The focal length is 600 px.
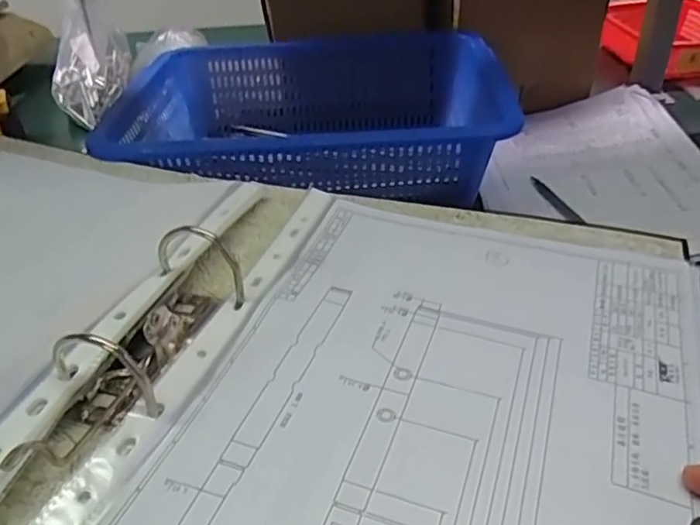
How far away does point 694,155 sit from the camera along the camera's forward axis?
0.58m

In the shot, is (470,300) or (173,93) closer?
(470,300)

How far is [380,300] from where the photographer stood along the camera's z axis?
12.52 inches

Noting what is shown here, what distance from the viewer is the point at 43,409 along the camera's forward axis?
0.25 metres

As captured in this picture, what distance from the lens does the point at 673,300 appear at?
0.31 meters

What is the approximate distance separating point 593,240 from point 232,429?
238 mm

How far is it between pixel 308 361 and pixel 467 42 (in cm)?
45.2

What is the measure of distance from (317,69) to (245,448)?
50.7 centimetres

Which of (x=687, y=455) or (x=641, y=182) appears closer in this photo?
(x=687, y=455)

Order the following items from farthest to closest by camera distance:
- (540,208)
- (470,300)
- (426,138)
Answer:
(540,208) → (426,138) → (470,300)

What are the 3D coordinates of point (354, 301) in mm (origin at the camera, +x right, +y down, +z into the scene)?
(2, 21, 318)

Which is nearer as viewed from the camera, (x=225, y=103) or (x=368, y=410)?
(x=368, y=410)

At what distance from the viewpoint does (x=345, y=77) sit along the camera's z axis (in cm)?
66.8

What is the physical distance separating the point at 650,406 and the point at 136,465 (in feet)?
0.71

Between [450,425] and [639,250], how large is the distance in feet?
0.57

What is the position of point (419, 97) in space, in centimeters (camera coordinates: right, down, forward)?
(7.7, -18.4, 67.4)

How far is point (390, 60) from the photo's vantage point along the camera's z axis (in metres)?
0.66

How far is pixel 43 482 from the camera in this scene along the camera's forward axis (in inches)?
9.52

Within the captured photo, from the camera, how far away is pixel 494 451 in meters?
0.24

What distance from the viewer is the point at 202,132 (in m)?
0.66

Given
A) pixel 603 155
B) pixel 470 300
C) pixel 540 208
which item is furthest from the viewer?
pixel 603 155

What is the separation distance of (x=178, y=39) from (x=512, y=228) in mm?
487

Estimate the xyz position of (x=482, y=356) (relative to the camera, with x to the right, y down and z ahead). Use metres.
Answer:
(0.063, 0.044, 0.285)
